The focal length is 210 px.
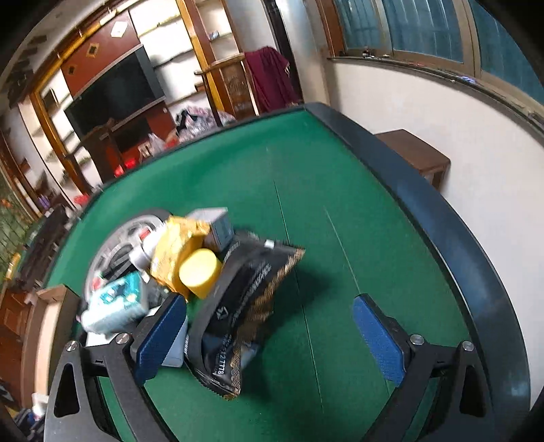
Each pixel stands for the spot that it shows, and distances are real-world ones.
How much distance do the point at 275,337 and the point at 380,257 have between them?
112 mm

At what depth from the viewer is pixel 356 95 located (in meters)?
1.241

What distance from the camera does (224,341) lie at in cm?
11.9

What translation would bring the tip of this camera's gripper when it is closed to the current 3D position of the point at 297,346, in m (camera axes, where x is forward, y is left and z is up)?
(0.009, -0.020, -0.046)

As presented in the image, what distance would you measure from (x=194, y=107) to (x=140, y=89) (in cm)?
70.1

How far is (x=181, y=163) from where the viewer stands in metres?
0.440

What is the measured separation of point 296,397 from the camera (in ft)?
0.367

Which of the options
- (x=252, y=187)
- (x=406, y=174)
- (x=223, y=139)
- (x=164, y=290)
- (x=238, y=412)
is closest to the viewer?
(x=238, y=412)

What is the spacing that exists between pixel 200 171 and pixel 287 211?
0.740ft

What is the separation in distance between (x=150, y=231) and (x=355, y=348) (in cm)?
30.6

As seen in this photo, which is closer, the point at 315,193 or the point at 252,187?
the point at 315,193

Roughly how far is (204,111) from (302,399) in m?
1.885

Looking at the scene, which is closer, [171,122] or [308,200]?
[308,200]

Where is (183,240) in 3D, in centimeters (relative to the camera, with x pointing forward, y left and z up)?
(18.3, 7.9, -0.5)

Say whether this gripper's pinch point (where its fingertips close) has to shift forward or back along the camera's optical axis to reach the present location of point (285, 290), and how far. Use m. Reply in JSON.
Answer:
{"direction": "forward", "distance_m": 0.043}

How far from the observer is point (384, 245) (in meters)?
0.173

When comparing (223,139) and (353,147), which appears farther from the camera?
(223,139)

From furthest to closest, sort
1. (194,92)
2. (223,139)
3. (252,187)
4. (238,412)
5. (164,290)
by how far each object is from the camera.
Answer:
(194,92) > (223,139) > (252,187) > (164,290) > (238,412)

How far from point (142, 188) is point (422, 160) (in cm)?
98.5

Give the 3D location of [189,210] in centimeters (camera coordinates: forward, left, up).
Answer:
(29.3, 11.8, 3.6)

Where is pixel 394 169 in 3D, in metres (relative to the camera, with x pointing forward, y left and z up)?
(0.232, -0.167, 0.087)

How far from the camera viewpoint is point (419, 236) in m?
0.167

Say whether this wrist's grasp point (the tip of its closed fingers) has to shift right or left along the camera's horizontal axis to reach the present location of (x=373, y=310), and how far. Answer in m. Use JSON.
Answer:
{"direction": "right", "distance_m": 0.049}

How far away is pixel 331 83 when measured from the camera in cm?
143.1

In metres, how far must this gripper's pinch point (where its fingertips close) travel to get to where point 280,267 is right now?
0.018

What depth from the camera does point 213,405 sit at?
117 millimetres

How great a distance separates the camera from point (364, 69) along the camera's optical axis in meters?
0.978
